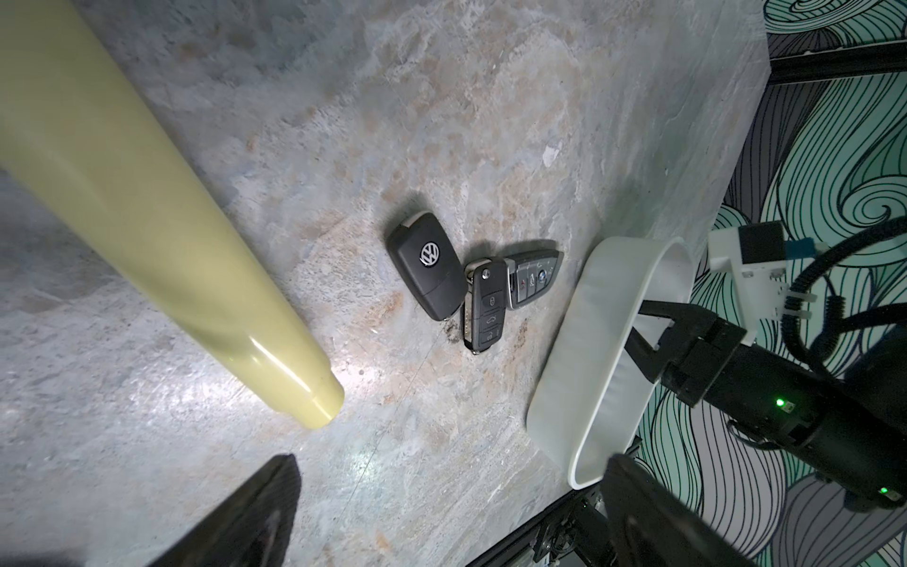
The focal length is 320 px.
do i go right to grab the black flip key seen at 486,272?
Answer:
Yes.
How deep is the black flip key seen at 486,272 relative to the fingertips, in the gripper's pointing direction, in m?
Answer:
0.129 m.
